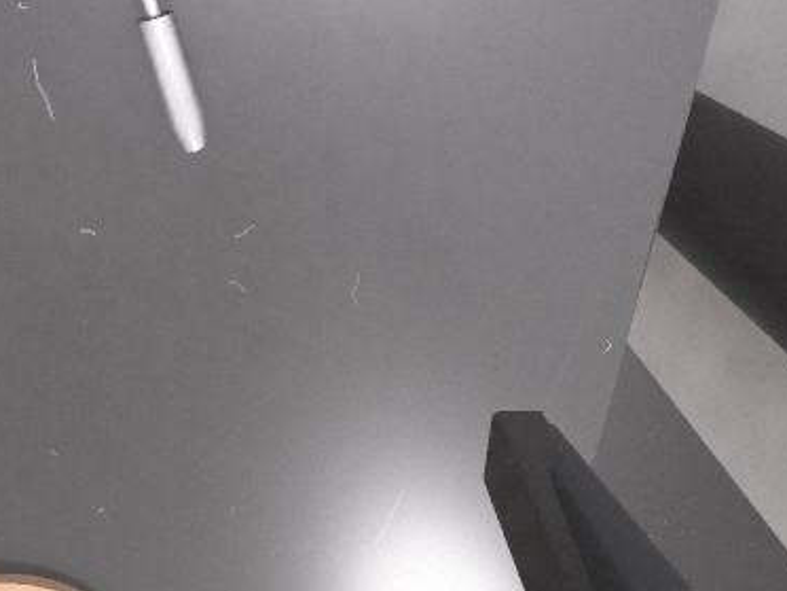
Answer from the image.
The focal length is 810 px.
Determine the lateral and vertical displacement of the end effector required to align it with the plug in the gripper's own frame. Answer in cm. left 0.9, up 2.2
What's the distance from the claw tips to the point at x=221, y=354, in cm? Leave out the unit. 13.9
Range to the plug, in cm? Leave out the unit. 19.6
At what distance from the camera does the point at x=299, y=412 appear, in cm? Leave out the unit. 25.2
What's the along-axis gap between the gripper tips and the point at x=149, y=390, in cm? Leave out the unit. 12.1
